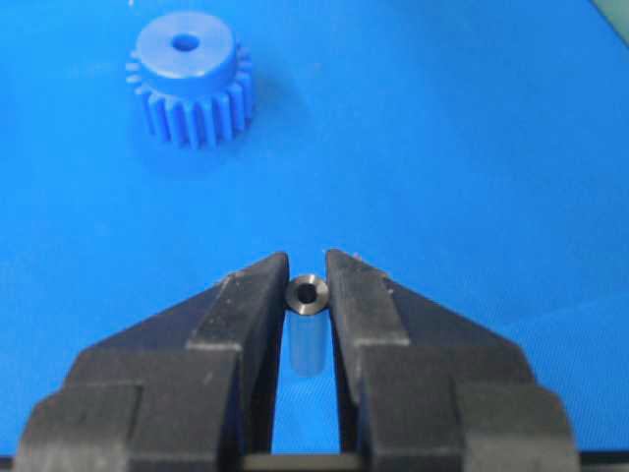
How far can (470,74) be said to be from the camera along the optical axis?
1.202ft

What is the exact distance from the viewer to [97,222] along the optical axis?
302 mm

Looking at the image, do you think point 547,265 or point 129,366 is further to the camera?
point 547,265

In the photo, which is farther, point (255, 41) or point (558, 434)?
point (255, 41)

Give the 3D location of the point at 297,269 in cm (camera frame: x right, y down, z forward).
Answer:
(-0.6, 1.1, 28.9)

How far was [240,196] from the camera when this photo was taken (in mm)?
313

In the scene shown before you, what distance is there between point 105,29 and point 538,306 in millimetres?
291

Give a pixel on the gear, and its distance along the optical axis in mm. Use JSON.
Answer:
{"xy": [189, 83], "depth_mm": 305}

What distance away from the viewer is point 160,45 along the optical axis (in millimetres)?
311

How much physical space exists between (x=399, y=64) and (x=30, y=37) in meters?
0.217

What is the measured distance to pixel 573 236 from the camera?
0.303 meters

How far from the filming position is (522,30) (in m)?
0.389

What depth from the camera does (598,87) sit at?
36.2cm

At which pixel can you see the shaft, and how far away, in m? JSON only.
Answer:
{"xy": [307, 325], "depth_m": 0.158}

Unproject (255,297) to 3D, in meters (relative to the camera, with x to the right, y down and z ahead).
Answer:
(-0.010, 0.009, 0.114)

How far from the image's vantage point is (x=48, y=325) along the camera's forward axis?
0.889 feet

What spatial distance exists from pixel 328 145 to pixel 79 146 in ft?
0.423

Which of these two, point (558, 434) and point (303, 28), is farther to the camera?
point (303, 28)

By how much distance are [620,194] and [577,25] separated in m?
0.134
